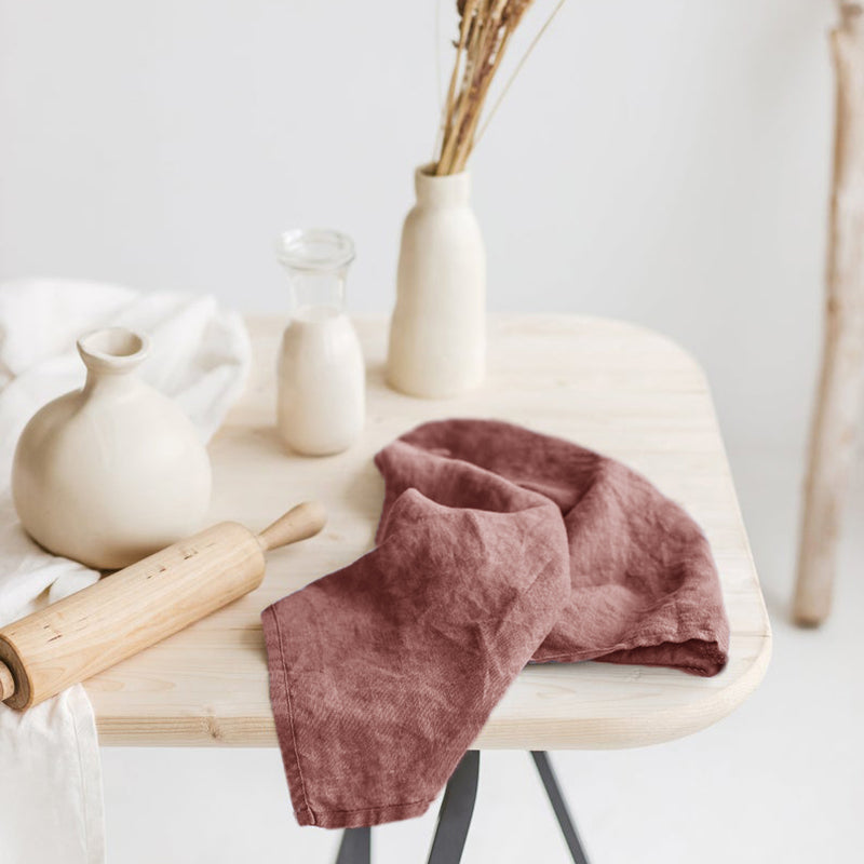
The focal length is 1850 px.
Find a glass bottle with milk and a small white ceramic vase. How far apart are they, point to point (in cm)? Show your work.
Glass bottle with milk: at (320, 347), depth ≈ 150.1 cm
Small white ceramic vase: at (111, 463), depth ≈ 131.7 cm
Offset in the image plane ≈ 16.5 cm
Depth offset = 150.1 - 131.7 = 18.4 cm
Total distance = sqrt(offset in the image plane^2 + depth offset^2) = sqrt(16.5^2 + 18.4^2) = 24.7 cm
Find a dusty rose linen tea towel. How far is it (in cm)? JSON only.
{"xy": [476, 611], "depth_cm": 129.1}
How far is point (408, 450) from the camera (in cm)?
149.9
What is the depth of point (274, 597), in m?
1.35
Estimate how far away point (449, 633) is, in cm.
128.3
